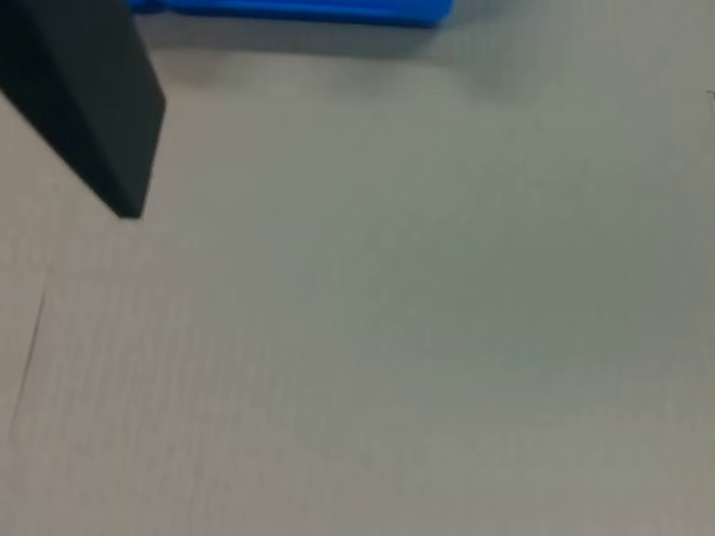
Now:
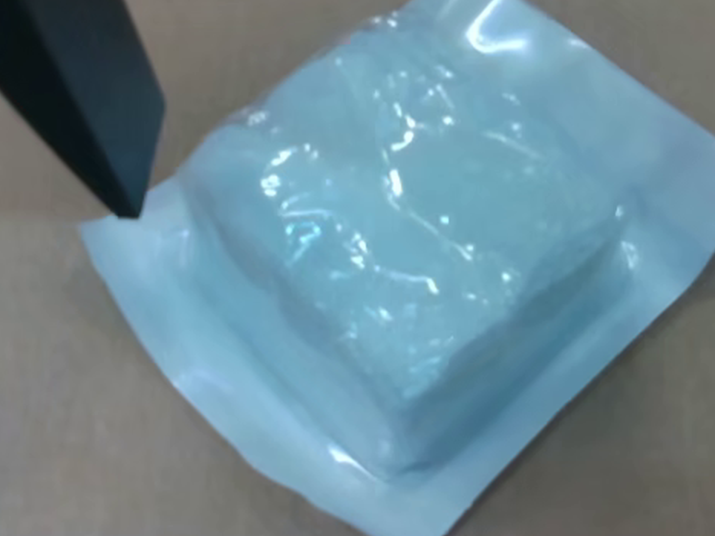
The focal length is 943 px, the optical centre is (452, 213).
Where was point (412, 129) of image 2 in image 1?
out of view
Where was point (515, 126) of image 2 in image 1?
out of view
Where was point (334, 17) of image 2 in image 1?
out of view
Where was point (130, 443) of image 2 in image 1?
out of view
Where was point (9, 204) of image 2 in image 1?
out of view
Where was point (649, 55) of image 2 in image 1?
out of view
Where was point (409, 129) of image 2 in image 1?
out of view
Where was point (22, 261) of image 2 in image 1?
out of view
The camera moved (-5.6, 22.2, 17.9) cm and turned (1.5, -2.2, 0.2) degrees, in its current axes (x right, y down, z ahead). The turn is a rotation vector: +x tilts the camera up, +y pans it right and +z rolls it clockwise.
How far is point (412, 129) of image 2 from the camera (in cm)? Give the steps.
In image 1: out of view, so can't triangulate
Depth by eye ≈ 12.8 cm
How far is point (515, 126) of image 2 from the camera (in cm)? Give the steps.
In image 1: out of view, so can't triangulate
Depth by eye ≈ 13.1 cm
